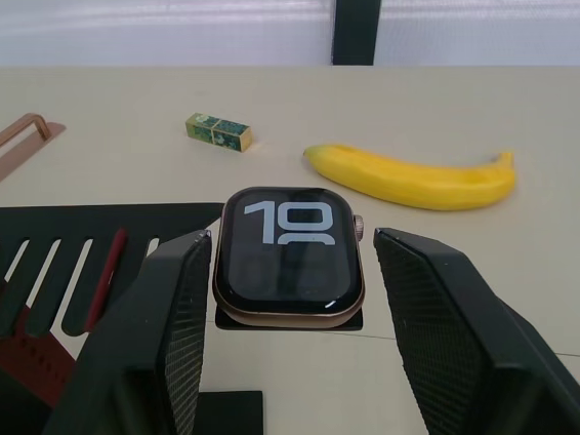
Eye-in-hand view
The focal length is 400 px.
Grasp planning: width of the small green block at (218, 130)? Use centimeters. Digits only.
2.8
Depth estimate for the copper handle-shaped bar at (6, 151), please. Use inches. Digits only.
17.5
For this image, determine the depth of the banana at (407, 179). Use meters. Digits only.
0.336
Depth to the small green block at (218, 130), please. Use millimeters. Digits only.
423
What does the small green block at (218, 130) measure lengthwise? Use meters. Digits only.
0.077
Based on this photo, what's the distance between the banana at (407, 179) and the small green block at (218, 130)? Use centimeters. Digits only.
19.4
